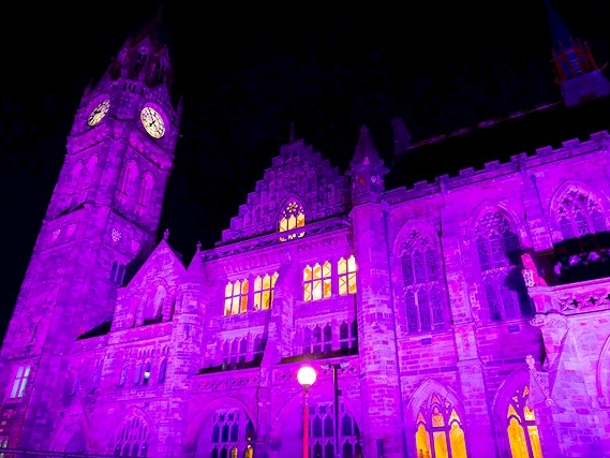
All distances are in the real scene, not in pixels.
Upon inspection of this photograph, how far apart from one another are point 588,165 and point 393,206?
8950mm

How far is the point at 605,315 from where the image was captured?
15.7 meters

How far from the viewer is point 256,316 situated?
85.5 ft

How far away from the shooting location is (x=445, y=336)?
20297 millimetres

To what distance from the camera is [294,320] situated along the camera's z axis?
2490 cm

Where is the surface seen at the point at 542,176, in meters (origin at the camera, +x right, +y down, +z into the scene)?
(10.88, -2.40, 20.90)

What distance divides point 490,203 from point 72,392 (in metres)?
28.7

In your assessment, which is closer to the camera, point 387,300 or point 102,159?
point 387,300

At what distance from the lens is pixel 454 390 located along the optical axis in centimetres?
1912

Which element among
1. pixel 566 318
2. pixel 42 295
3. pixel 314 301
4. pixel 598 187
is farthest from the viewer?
pixel 42 295

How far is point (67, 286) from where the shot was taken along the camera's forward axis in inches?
1342

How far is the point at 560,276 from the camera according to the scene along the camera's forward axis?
17.8 metres

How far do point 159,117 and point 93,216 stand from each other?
13687mm

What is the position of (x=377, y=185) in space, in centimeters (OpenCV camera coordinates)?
(390, -234, 2454)

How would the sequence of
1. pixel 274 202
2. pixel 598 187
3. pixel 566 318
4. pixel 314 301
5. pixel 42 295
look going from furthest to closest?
pixel 42 295
pixel 274 202
pixel 314 301
pixel 598 187
pixel 566 318

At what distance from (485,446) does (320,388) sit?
740 cm

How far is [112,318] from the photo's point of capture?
3520cm

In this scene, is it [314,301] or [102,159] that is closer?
[314,301]

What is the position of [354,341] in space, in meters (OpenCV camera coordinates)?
(2.45, 5.59, 22.84)

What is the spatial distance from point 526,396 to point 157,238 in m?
34.0

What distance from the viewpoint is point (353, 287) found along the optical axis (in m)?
24.2

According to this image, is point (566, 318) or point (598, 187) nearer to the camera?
point (566, 318)

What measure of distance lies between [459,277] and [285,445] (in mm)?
11159
